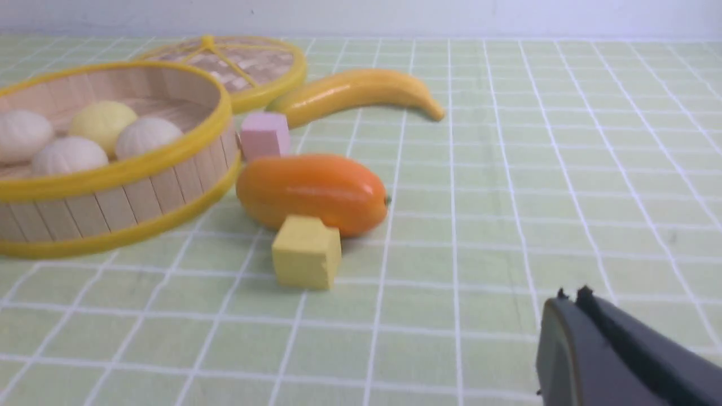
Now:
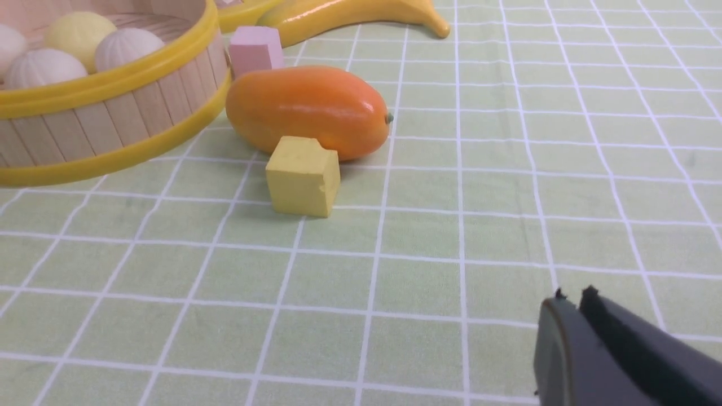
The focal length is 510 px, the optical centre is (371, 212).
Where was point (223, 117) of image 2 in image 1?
[232, 194]
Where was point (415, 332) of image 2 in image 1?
[412, 404]
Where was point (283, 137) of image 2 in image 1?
[288, 216]
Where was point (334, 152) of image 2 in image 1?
[336, 231]
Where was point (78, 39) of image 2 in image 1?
[101, 123]
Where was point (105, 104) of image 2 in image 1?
[124, 187]
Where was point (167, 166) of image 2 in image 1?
[178, 241]
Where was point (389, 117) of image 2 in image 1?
[388, 198]
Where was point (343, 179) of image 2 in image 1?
[344, 254]
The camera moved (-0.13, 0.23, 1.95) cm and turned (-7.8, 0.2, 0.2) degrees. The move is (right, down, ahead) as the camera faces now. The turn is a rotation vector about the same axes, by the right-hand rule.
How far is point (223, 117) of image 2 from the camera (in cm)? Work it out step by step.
Match in image 1: (232, 194)
Lens distortion: small
Without the rotation = (232, 194) rotated by (7.8, -0.2, -0.2) degrees = (228, 124)
Disparity in y = 124 - 117 = 7 px, too small to triangulate
Estimated depth ≈ 39.8 cm
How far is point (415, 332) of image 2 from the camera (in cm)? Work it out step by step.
Match in image 1: (412, 404)
Lens distortion: small
Without the rotation = (412, 404) rotated by (7.8, -0.2, -0.2) degrees = (409, 328)
Disparity in x = 409 - 415 = -6 px, too small to triangulate
Estimated depth ≈ 25.5 cm
